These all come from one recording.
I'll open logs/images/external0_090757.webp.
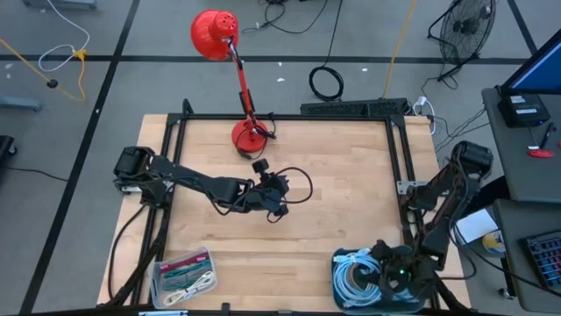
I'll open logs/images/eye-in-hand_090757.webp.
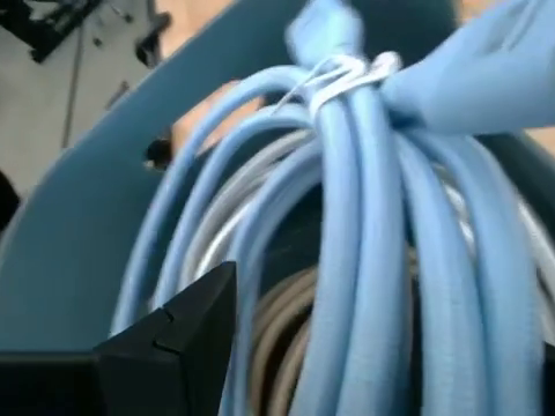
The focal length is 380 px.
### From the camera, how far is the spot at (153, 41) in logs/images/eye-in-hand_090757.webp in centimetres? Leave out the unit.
44.6

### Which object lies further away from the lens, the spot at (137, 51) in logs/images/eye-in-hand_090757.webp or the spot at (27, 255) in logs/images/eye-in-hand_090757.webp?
spot at (137, 51) in logs/images/eye-in-hand_090757.webp

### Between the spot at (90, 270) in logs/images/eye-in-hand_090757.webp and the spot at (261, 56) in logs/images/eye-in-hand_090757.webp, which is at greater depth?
spot at (90, 270) in logs/images/eye-in-hand_090757.webp

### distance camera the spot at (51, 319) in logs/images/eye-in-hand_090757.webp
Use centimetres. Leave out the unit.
15.3

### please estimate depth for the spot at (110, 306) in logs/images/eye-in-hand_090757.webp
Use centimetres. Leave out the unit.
17.3

